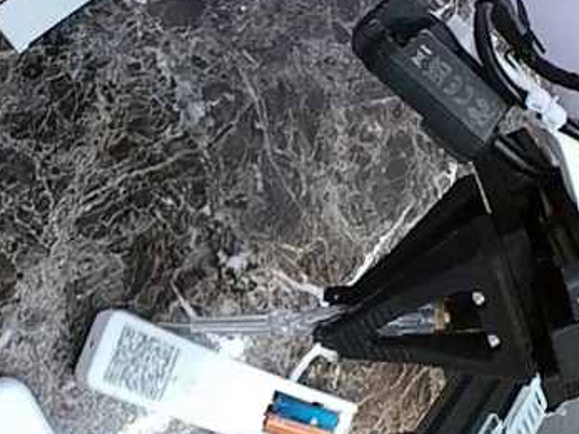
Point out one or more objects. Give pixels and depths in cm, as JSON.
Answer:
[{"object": "remote", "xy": [214, 384], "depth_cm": 25.2}, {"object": "orange battery", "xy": [299, 431], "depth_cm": 27.4}]

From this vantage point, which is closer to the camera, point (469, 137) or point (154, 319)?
point (469, 137)

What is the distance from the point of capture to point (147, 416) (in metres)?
0.248

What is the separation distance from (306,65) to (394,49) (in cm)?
20.1

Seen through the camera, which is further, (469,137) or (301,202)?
(301,202)

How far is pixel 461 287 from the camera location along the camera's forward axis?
0.185 meters

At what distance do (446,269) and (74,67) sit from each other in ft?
0.618

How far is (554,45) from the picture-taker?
624 mm

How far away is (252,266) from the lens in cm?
29.7

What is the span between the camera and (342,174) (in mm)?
347

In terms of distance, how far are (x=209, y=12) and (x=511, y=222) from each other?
0.208m

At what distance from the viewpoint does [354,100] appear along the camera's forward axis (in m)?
0.366

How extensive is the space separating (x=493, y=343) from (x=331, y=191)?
0.163 m

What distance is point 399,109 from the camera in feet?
1.292

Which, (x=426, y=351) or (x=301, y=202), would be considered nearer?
(x=426, y=351)

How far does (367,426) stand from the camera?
331 mm

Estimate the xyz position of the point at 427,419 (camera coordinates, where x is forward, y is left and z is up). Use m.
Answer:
(0.366, -0.095, -0.137)

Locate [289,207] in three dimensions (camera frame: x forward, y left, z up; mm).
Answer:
(318, 0, 5)
